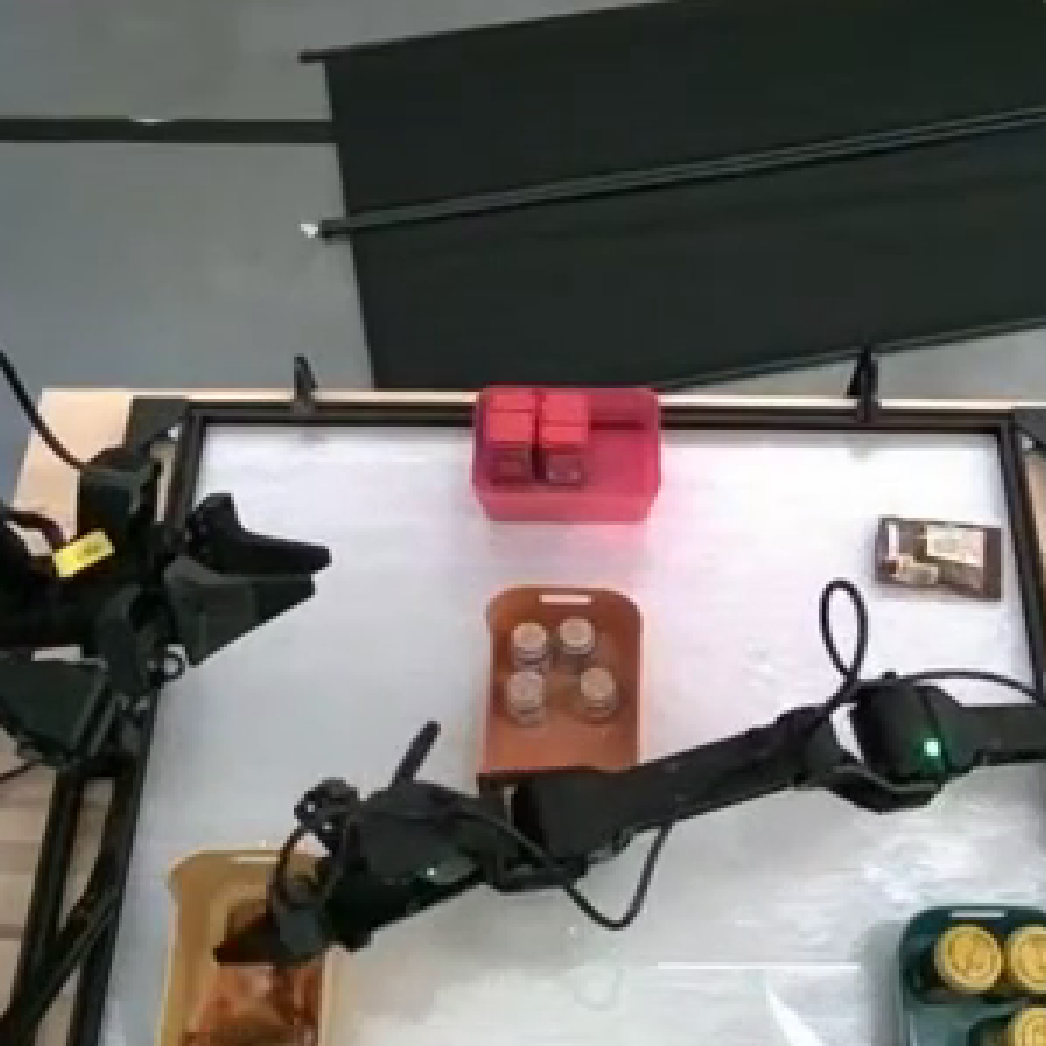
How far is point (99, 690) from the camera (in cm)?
92.9
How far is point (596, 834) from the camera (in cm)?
74.8
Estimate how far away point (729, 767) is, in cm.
74.6
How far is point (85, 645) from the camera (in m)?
0.65
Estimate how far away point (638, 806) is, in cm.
75.3
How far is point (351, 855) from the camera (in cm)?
77.5
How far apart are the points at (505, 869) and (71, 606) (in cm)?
31.5
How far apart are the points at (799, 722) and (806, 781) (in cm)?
3.9
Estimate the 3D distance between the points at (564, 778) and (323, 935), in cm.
18.7
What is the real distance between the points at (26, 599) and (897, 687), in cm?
56.5
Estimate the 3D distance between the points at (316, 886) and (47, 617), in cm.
24.2
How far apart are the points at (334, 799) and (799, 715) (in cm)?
32.3
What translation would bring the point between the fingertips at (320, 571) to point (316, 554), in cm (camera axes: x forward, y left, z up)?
1.6, 0.6, 1.1
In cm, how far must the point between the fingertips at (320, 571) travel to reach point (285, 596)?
3.0
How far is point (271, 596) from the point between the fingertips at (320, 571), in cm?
3.6
